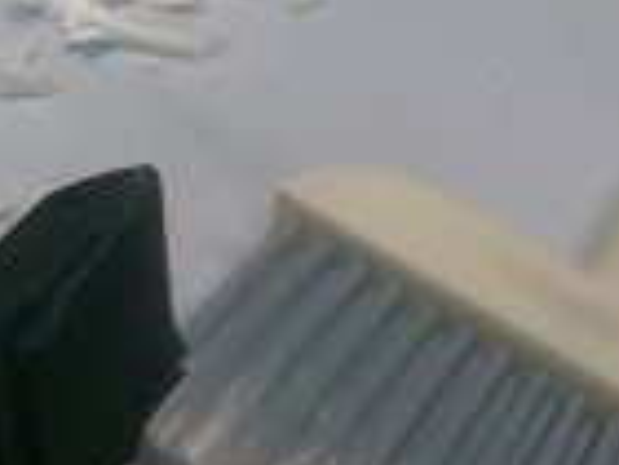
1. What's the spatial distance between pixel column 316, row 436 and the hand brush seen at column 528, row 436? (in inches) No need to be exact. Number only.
2
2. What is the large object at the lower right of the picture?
It's a brush with a cream handle and grey bristles.
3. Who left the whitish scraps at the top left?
The photo can't show who left them there.
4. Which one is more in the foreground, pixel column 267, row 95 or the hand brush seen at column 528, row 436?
hand brush seen at column 528, row 436
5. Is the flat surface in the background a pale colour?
Yes, it's pale grey.
